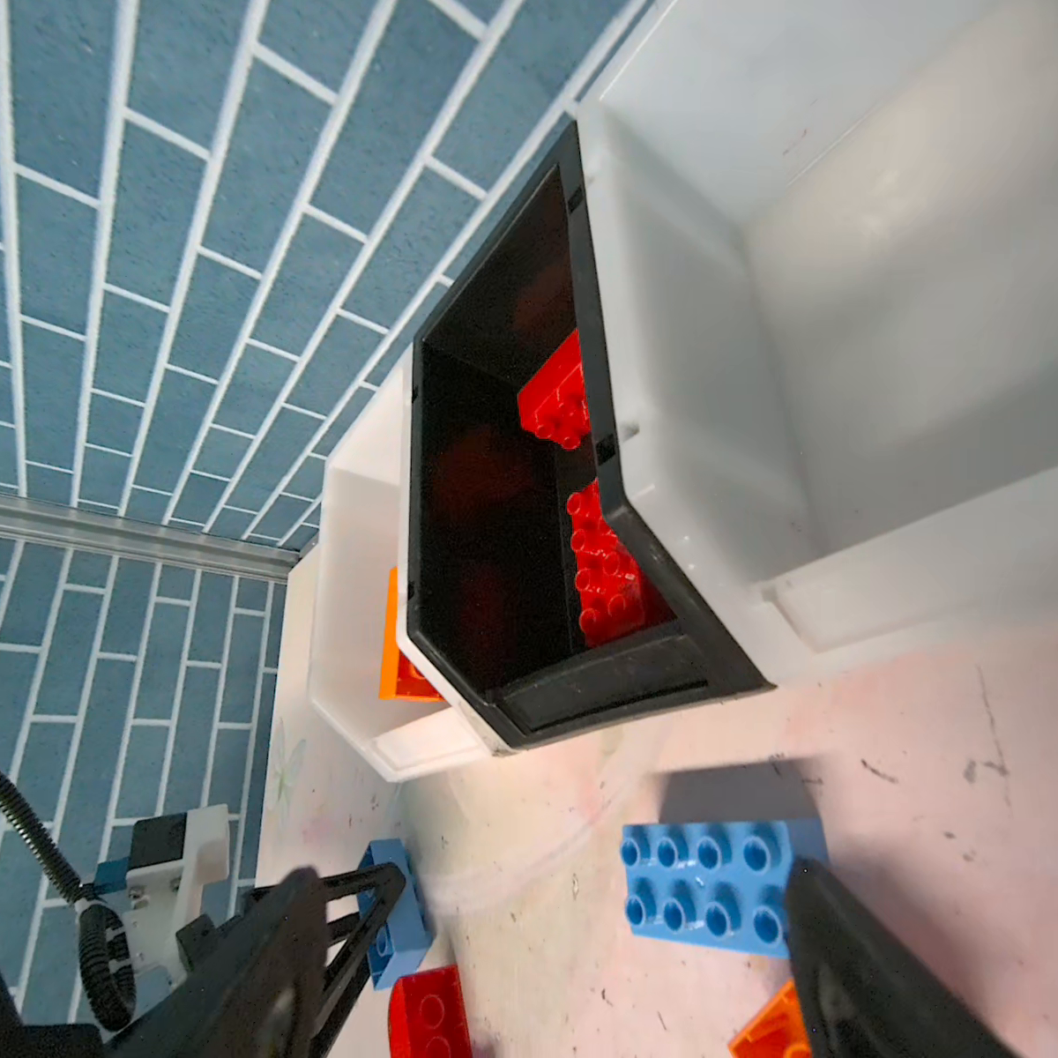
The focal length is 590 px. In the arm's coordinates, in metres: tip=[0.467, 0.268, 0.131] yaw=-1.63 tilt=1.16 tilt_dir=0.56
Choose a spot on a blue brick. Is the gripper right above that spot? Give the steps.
Blue brick: at (704, 872)
Spot straight below the gripper: (890, 856)
Offset right in the image ≈ -0.046 m
Offset up in the image ≈ -0.006 m
Image right, in the arm's axes = (cos(yaw), sin(yaw)) = (cos(-1.63), sin(-1.63)) = (-0.059, -0.998)
Image up, in the arm's axes = (-sin(yaw), cos(yaw)) = (0.998, -0.059)
Move = offset right × image right + offset up × image up = -0.046 × (-0.059, -0.998) + (-0.006) × (0.998, -0.059) = (-0.003, 0.046) m
New position = tip + move = (0.467, 0.268) + (-0.003, 0.046) = (0.464, 0.314) m
Length of the move = √((-0.003)² + 0.046²) = 0.046 m
Lined up (within 0.02 m)? 0.046 ≥ 0.02, so no
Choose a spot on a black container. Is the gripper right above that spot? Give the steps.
Black container: at (493, 597)
Spot straight below the gripper: (890, 856)
Offset right in the image ≈ -0.122 m
Offset up in the image ≈ 0.088 m
Image right, in the arm's axes = (cos(yaw), sin(yaw)) = (cos(-1.63), sin(-1.63)) = (-0.059, -0.998)
Image up, in the arm's axes = (-sin(yaw), cos(yaw)) = (0.998, -0.059)
Move = offset right × image right + offset up × image up = -0.122 × (-0.059, -0.998) + 0.088 × (0.998, -0.059) = (0.095, 0.117) m
New position = tip + move = (0.467, 0.268) + (0.095, 0.117) = (0.562, 0.385) m
Length of the move = √(0.095² + 0.117²) = 0.151 m
Lined up (within 0.02 m)? 0.151 ≥ 0.02, so no
